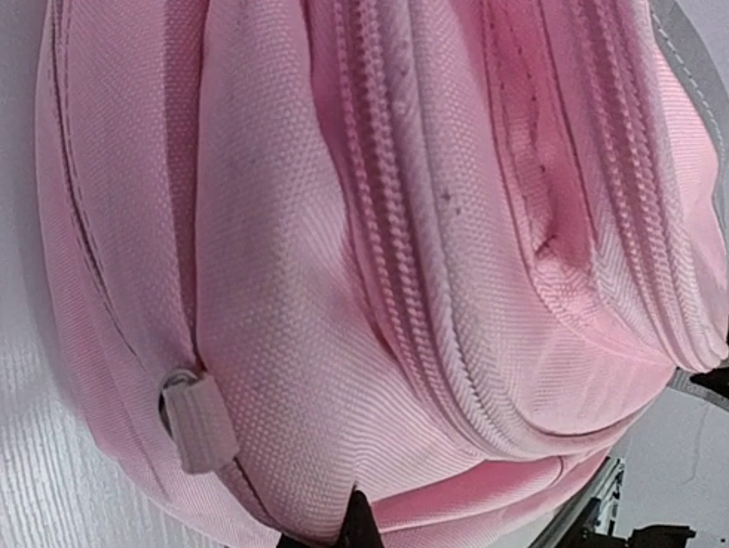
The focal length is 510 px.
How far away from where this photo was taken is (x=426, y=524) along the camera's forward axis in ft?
0.37

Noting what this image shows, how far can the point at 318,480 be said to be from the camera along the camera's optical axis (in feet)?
0.25

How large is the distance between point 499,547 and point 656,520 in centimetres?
43.6

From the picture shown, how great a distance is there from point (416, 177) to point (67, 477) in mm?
147

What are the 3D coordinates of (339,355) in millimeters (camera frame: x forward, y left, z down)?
(80, 4, 13)

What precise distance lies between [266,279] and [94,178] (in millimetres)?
48

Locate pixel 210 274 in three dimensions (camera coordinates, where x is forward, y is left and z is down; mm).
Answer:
(78, 25, 0)

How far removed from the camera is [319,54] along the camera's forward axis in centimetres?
7.5

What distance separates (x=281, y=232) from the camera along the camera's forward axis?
74 mm

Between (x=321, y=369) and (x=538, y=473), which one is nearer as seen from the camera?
(x=321, y=369)

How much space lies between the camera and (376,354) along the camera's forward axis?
0.280 ft

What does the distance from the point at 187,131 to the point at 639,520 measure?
0.84 m

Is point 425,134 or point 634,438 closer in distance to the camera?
point 425,134

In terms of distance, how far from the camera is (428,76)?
0.07m

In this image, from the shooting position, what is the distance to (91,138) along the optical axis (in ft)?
0.29

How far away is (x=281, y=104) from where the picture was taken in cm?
7.3

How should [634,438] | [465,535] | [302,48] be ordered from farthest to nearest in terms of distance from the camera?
[634,438], [465,535], [302,48]

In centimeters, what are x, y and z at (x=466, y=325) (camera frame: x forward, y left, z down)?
(8.7, -1.8, 0.9)

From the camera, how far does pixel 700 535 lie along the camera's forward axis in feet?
1.39

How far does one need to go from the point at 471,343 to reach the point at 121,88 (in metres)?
0.08

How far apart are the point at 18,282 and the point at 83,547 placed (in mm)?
94

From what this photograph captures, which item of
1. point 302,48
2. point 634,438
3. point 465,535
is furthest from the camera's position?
point 634,438

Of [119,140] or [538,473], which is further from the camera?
[538,473]
